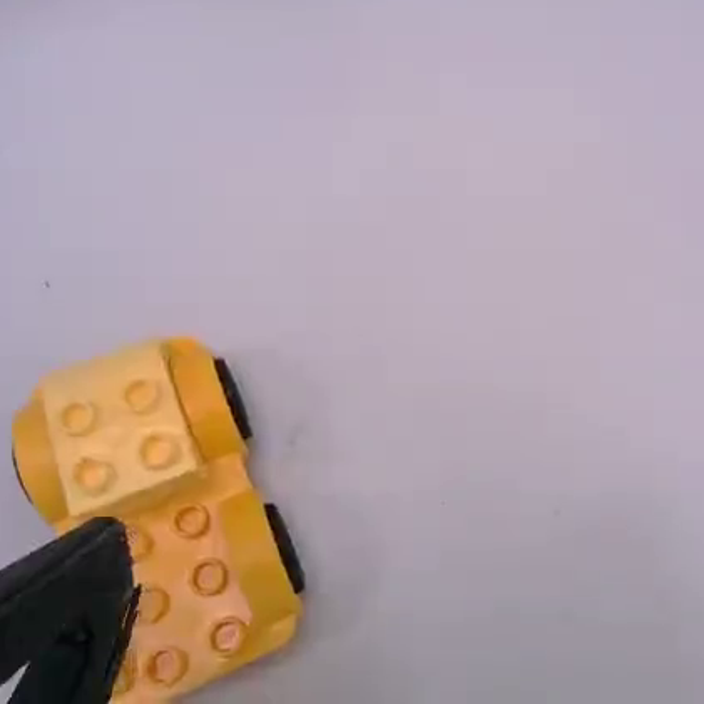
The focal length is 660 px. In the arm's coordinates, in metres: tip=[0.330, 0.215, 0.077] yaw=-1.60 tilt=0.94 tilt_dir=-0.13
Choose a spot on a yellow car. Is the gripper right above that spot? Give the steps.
Yellow car: pixel (132, 435)
Where the gripper would land: (397, 603)
Gap right in the picture ≈ -0.072 m
Gap up in the picture ≈ 0.037 m
Picture right, in the arm's axes = (cos(yaw), sin(yaw)) = (cos(-1.60), sin(-1.60)) = (-0.029, -1.000)
Picture up, in the arm's axes = (-sin(yaw), cos(yaw)) = (1.000, -0.029)
Move = gap right · picture right + gap up · picture up = -0.072 · (-0.029, -1.000) + 0.037 · (1.000, -0.029) = (0.039, 0.071) m
Target = tip + move = (0.330, 0.215) + (0.039, 0.071) = (0.369, 0.286) m
Distance to move = √(0.039² + 0.071²) = 0.081 m
Lined up (within 0.02 m)? 0.081 ≥ 0.02, so no
